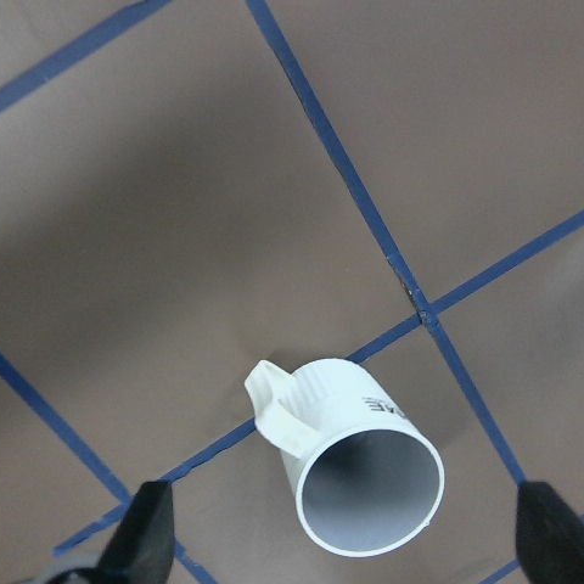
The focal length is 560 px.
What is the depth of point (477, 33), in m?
0.359
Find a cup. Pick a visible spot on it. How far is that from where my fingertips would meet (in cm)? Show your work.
Where the fingertips would meet: pixel (340, 496), depth ~ 16.0 cm
Cup: pixel (372, 511), depth ~ 35.3 cm
Ahead = object depth - fingertip depth = 35.3 - 16.0 = 19.3 cm
Right of the fingertips ~ 3.5 cm
Down from the fingertips ~ 7.9 cm
Straight-line distance = sqrt(ahead**2 + right**2 + down**2) = sqrt(19.3**2 + 3.5**2 + 7.9**2) = 21.1 cm
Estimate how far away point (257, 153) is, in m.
0.353
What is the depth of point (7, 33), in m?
0.309
